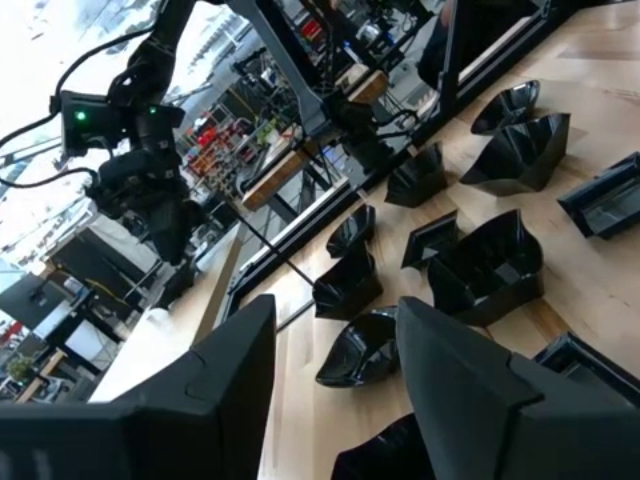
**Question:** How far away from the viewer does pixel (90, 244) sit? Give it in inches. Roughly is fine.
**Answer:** 128 inches from the camera.

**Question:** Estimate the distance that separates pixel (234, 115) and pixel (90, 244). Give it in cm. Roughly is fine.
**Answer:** Estimated: 157 centimetres.

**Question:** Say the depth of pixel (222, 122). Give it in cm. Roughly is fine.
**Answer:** Maybe 368 centimetres.

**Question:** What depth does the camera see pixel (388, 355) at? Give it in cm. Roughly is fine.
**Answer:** Pixel (388, 355) sits about 37 centimetres away.

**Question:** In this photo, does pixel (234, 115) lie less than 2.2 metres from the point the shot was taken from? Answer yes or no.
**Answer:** No

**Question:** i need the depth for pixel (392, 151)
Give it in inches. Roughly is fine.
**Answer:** 31 inches or so.

